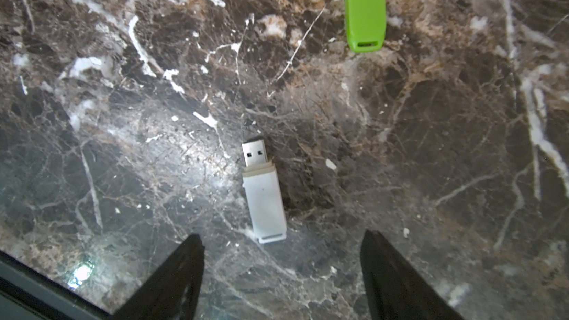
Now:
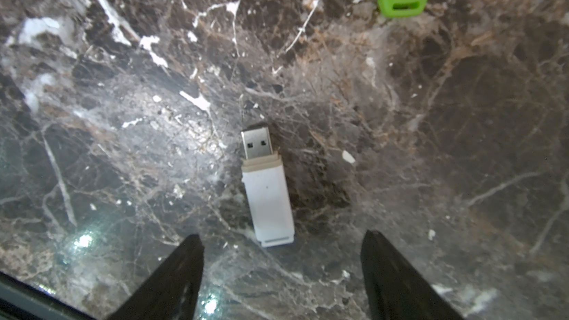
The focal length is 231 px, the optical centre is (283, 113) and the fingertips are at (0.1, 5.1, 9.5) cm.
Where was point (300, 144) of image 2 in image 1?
[290, 154]
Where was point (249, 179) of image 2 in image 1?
[248, 183]
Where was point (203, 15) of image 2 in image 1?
[213, 53]
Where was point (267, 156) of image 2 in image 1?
[263, 163]
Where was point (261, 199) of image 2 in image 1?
[258, 200]
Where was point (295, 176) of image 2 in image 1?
[287, 182]
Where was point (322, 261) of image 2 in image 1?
[312, 258]
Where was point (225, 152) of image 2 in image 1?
[228, 162]
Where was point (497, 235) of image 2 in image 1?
[463, 232]
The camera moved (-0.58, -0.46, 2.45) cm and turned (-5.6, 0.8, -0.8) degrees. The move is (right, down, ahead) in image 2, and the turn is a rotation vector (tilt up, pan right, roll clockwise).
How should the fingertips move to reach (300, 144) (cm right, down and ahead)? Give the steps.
In image 1: (290, 154)
Lens distortion: small
Corrected for the turn = (290, 154) rotated by (5.6, -0.8, 0.8) degrees = (286, 131)
Shift in x = 286 − 300 = -14 px
Pixels from centre = 286 − 283 = 3 px
Depth = (focal length × move right − pixels from centre × move ahead) / shift = (231 × (-0.58) − 3 × 2.45) / (-14) = (-133.98 − 7.35) / (-14) = -141.33 / (-14) = 10.1 cm
Right of the camera = (x − centre x) × depth / focal length = (300 − 283) × 10.1 / 231 = 0.7 cm
Down from the camera = (y − centre y) × depth / focal length = (144 − 113) × 10.1 / 231 = 1.4 cm
From the fingertips = (right, down, depth) − fingertips = (0.7, 1.4, 10.1) − (0.1, 5.1, 9.5) = (0.6, -3.7, 0.6) cm
Would the fingertips close on that exact spot? no
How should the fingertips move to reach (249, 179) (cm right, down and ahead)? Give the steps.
In image 1: (248, 183)
Lens distortion: small
Corrected for the turn = (248, 183) rotated by (5.6, -0.8, 0.8) degrees = (245, 159)
Shift in y = 159 − 179 = -20 px
Pixels from centre = 159 − 113 = 46 px
Depth = (focal length × move down − pixels from centre × move ahead) / shift = (231 × (-0.46) − 46 × 2.45) / (-20) = (-106.26 − 112.7) / (-20) = -218.96 / (-20) = 10.9 cm
Right of the camera ≈ -1.6 cm
Down from the camera ≈ 2.9 cm
From the fingertips = (right, down, depth) − fingertips = (-1.6, 2.9, 10.9) − (0.1, 5.1, 9.5) = (-1.7, -2.2, 1.4) cm
Would the fingertips close on that exact spot? no
